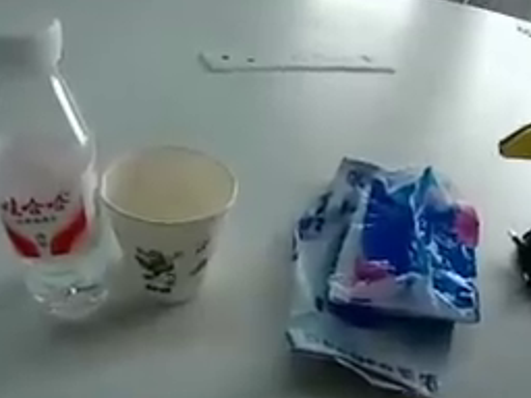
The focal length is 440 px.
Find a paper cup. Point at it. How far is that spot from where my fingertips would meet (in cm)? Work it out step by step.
Where the fingertips would meet: at (273, 391), depth ~ 12.4 cm
Paper cup: at (166, 195), depth ~ 25.6 cm
Forward = object depth - fingertip depth = 25.6 - 12.4 = 13.2 cm
Right of the fingertips ~ -6.7 cm
Down from the fingertips ~ -6.7 cm
Distance = sqrt(forward**2 + right**2 + down**2) = sqrt(13.2**2 + (-6.7)**2 + (-6.7)**2) = 16.2 cm
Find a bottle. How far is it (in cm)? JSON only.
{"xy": [42, 154], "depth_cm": 16.4}
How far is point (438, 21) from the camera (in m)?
0.96
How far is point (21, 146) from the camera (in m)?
0.16
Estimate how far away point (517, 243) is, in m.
0.36
